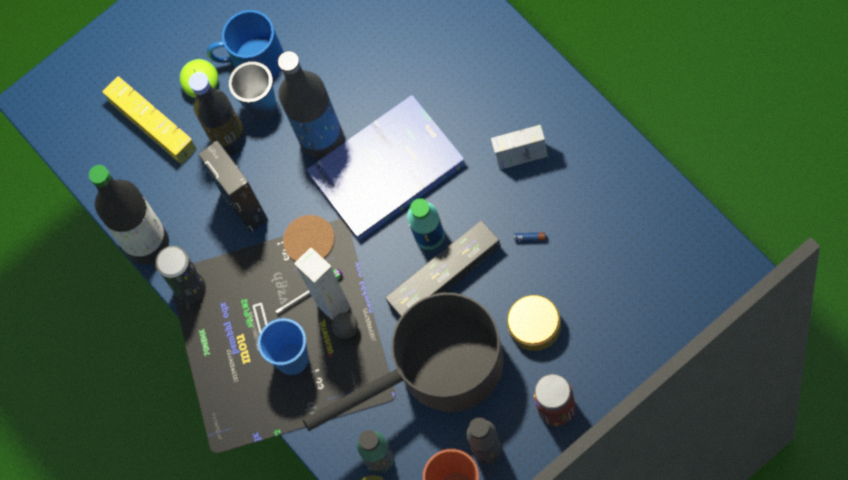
<question>Please report the distance between the lens and the box at [150, 120]. I need it in meters.</question>
<answer>The distance from the camera to the box at [150, 120] is 3.54m.</answer>
<question>Say whether the bottle at [484, 441] is located less than 2m from the camera that shot this.</question>
<answer>no</answer>
<question>How far would I have to move to get from the bottle at [484, 441] to the spot at pixel [416, 374] in a straight line in meters?</question>
<answer>The 3D distance between the bottle at [484, 441] and the spot at pixel [416, 374] comes to 0.21m.</answer>
